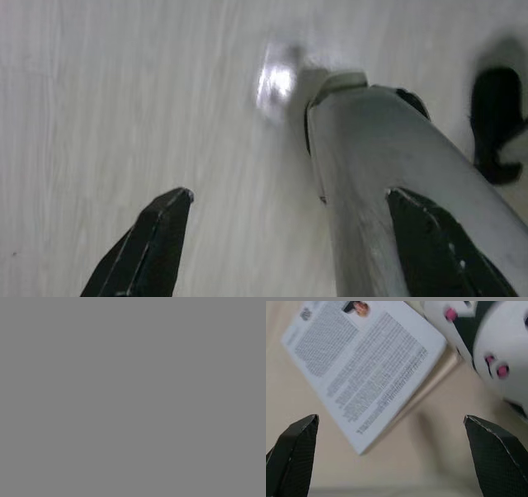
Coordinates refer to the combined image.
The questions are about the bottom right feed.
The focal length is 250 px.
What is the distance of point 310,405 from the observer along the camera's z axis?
25.5 centimetres

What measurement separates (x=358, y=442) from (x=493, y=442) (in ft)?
0.492

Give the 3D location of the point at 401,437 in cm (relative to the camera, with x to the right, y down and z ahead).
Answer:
(0.3, 3.2, 21.1)

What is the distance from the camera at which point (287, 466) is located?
0.236 ft

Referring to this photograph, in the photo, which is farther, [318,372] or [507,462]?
[318,372]

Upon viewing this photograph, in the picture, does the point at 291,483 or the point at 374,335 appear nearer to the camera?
the point at 291,483

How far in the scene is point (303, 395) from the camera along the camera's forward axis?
0.860 ft

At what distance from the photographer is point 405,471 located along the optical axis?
0.209 meters

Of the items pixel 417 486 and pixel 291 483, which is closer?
pixel 291 483

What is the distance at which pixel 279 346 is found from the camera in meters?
0.299

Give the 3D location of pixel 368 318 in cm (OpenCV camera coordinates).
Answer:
(-2.8, -7.8, 23.2)

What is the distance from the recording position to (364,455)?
22.0 cm

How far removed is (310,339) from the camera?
268 millimetres

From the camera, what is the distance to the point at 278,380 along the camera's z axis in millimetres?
285

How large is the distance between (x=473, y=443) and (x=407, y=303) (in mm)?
152

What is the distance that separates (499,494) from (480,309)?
0.103 metres

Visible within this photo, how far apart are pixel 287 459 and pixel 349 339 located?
18.4 centimetres
